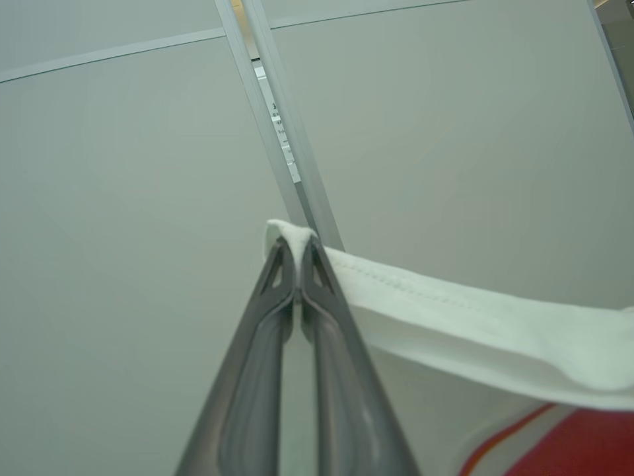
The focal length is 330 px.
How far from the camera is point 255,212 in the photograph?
588mm

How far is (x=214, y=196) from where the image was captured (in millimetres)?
568

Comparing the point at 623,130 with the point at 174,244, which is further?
the point at 623,130

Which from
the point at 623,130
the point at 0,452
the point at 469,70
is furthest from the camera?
the point at 623,130

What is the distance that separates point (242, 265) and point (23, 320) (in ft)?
1.208

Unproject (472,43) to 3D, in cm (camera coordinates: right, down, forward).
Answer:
(36.3, -45.3, 74.0)

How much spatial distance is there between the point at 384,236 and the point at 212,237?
337 millimetres

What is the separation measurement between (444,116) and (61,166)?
760mm

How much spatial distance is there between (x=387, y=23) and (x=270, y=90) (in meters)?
0.313

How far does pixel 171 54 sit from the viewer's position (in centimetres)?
55.0

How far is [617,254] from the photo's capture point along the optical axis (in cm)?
82.0

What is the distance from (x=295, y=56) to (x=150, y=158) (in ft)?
1.143

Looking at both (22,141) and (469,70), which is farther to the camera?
(469,70)

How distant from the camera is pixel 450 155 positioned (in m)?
0.707

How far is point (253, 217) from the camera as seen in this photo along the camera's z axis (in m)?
0.587

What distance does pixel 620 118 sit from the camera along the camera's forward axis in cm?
85.3

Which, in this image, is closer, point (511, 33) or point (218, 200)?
point (218, 200)

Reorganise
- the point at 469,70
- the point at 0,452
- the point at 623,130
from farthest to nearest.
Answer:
the point at 623,130
the point at 469,70
the point at 0,452

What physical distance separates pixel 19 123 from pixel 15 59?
110 mm

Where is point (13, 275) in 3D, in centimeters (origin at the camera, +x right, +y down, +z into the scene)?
(-49.3, 6.3, 46.7)

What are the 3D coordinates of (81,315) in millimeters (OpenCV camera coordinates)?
(-391, 129, 498)

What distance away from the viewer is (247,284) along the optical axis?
58.0 cm

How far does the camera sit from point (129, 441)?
0.512 meters
